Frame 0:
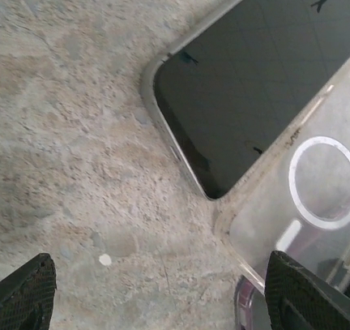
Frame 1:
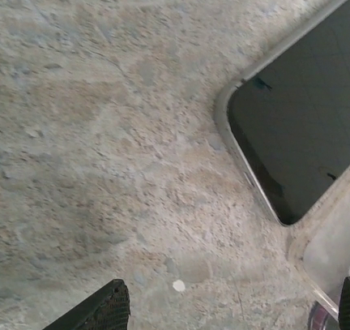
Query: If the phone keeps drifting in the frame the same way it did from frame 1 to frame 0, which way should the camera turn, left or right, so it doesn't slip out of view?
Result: Left.
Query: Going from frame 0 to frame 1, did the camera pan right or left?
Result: Left.
